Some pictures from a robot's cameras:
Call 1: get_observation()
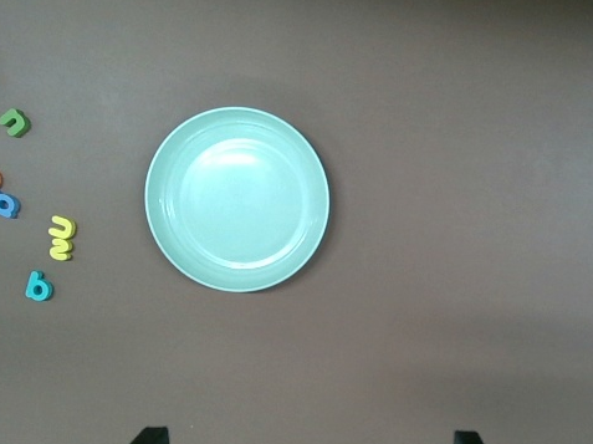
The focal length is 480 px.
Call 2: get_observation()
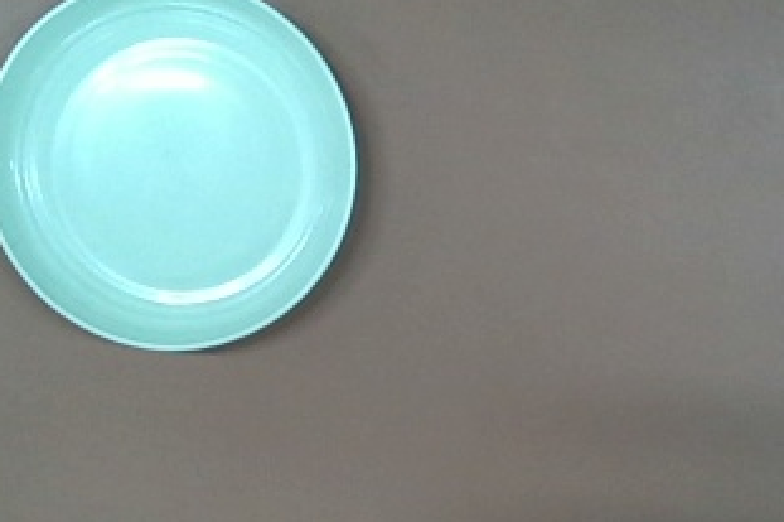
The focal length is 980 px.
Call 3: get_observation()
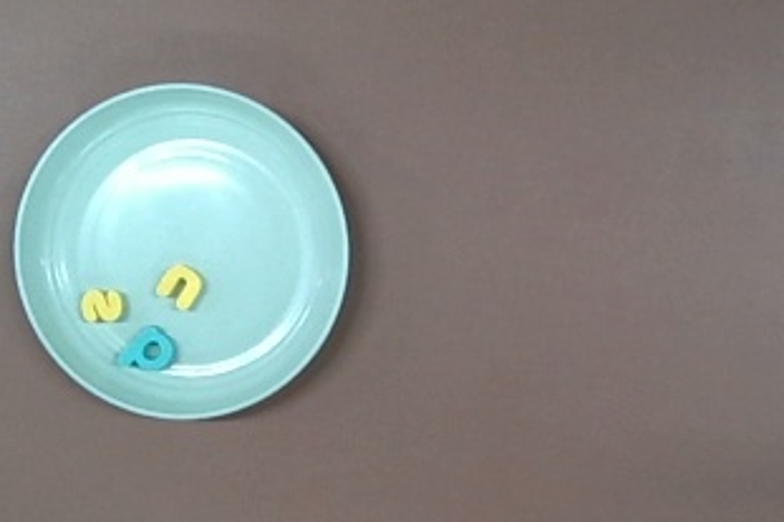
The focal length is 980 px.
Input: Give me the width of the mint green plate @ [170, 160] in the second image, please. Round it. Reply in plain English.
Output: About 20 cm, judging by the image.
